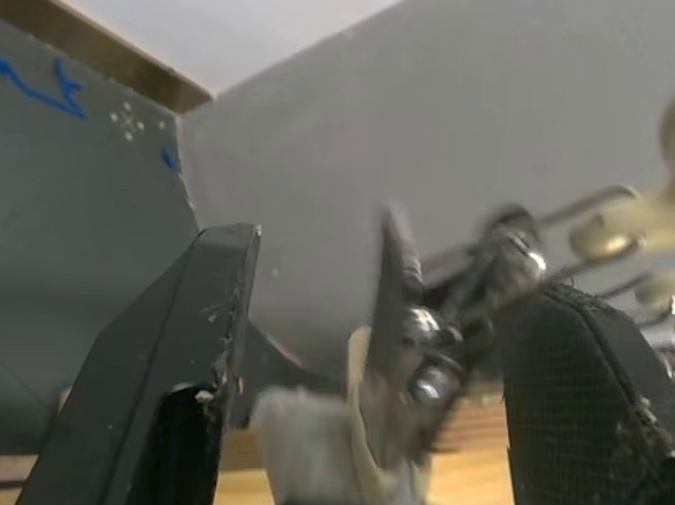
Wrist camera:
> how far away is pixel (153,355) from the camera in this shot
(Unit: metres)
Around 0.066 metres
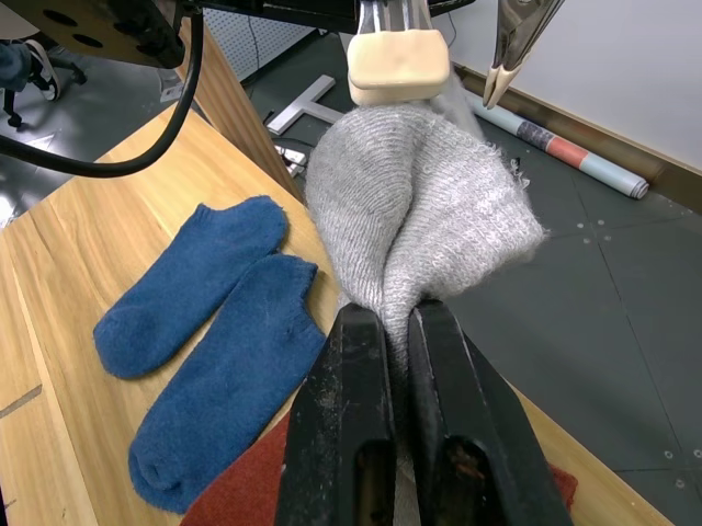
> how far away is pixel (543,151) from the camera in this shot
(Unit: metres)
Around 1.064 metres
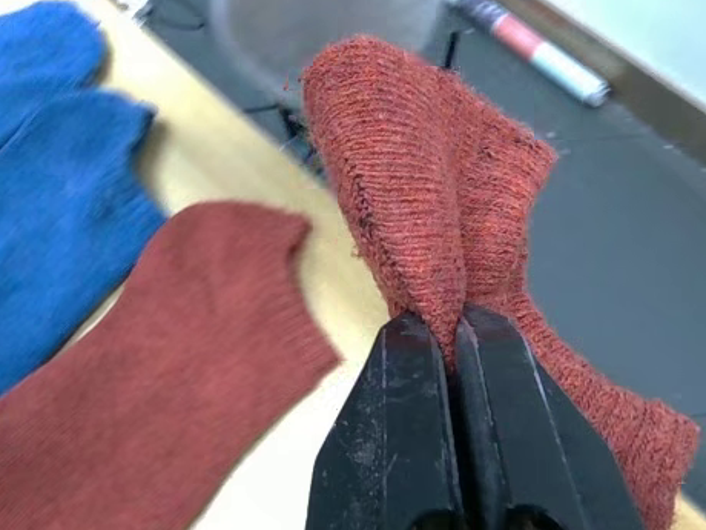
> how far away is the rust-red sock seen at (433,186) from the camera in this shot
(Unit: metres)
Around 0.101 metres
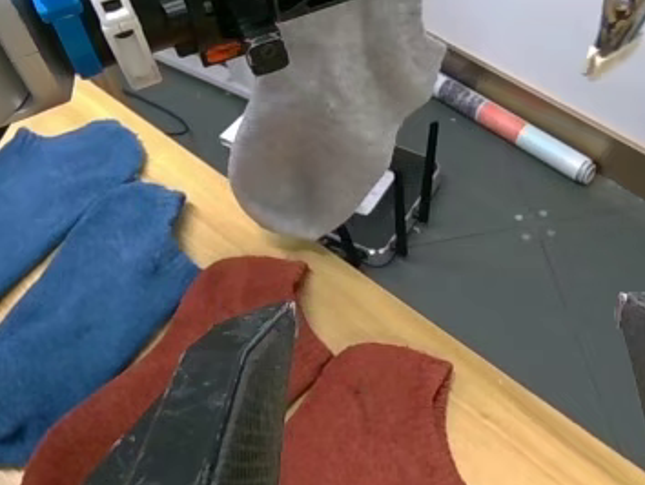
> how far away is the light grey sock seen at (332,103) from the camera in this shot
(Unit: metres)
Around 0.324 metres
